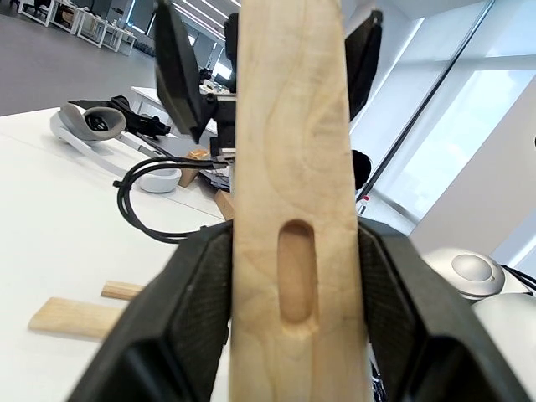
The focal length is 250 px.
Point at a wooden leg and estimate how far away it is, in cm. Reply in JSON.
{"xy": [298, 338], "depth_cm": 7.4}
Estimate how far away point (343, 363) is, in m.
0.073
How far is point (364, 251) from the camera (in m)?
0.075
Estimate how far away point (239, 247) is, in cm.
7.8
